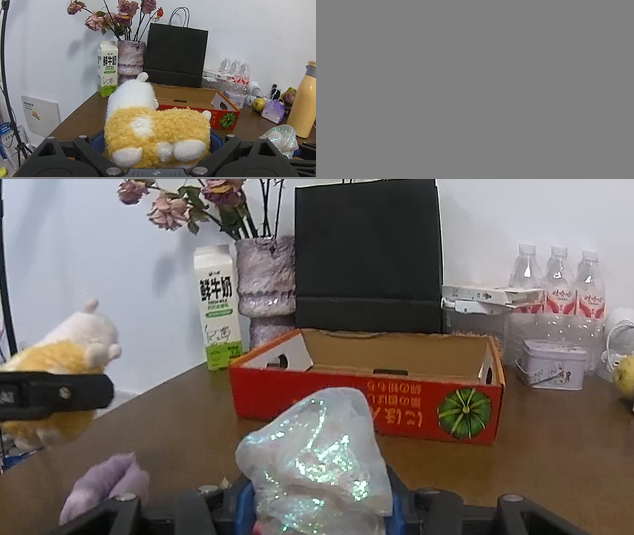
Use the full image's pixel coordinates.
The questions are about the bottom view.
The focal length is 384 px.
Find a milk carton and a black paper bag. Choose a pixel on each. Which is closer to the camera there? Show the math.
Milk carton: at (214, 308), depth ≈ 67.5 cm
Black paper bag: at (366, 253), depth ≈ 59.5 cm
Comparison: 59.5 < 67.5
Closer: black paper bag
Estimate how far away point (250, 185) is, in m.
0.737
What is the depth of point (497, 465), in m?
0.347
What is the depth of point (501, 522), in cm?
7.6
